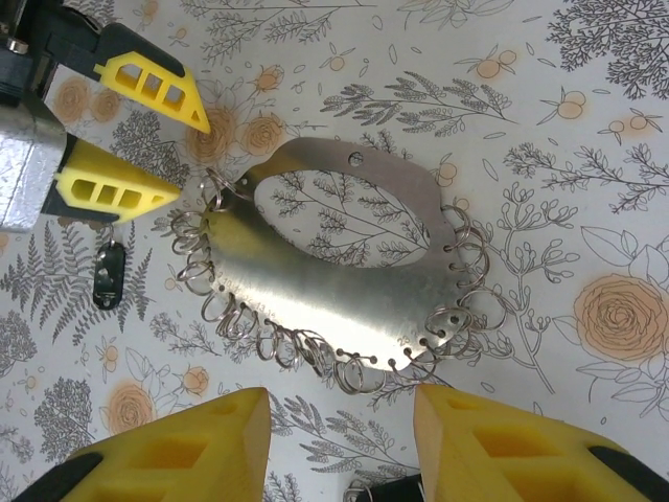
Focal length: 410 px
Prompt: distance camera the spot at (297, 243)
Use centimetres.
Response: about 24.5 centimetres

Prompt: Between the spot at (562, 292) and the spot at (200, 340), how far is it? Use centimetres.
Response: about 20.9 centimetres

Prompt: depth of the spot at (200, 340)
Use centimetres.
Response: about 25.9 centimetres

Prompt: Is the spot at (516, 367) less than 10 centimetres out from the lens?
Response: nope

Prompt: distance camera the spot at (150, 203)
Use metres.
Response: about 0.226 metres

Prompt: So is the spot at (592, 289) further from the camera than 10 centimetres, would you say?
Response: yep

